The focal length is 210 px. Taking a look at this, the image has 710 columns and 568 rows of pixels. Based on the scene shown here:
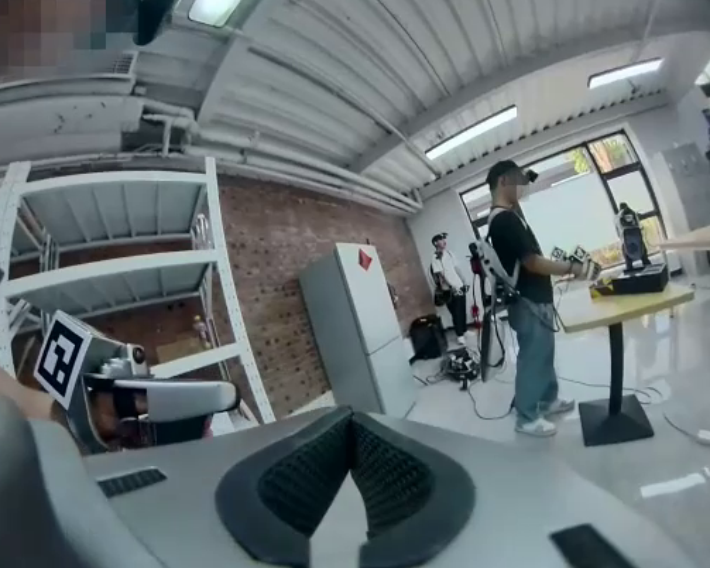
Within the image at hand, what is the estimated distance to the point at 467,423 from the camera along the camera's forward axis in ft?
3.875

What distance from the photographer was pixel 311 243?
7.157ft

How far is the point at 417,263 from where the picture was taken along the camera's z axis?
4025 millimetres

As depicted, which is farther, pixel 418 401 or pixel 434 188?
pixel 434 188

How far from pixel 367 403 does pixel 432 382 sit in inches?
35.65

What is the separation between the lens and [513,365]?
5.571 feet

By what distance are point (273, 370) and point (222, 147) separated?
1851 mm

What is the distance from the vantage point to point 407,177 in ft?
11.233

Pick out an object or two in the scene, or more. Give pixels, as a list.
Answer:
- desk (628, 308)

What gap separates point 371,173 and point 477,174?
202.3cm

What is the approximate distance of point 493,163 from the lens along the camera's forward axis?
10.115 ft

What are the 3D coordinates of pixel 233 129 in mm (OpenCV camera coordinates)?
(-1080, -1422, 1574)

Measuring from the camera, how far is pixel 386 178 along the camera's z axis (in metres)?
3.306

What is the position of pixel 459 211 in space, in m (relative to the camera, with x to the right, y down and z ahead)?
(1.953, -1.399, 3.724)

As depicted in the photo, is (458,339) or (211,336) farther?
(458,339)

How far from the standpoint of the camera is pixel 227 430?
678 millimetres

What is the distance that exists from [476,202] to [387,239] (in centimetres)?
196.9

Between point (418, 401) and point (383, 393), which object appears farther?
point (418, 401)
